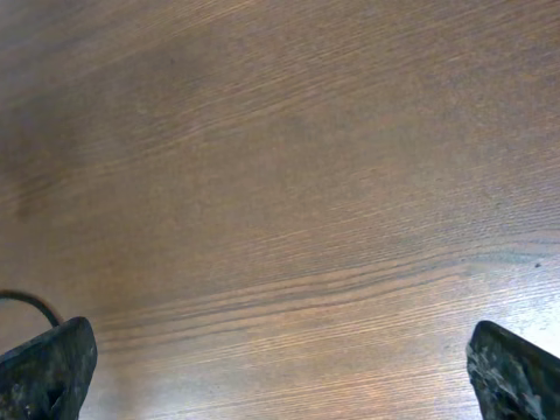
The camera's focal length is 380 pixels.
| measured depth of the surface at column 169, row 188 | 14 in |
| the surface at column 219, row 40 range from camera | 13 in |
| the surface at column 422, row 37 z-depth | 12 in |
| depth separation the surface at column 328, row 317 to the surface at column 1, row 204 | 3 in |
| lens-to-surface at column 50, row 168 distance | 15 in |
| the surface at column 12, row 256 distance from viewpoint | 16 in |
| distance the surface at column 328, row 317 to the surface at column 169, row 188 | 7 in |
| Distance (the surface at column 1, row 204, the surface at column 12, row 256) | 2 in |
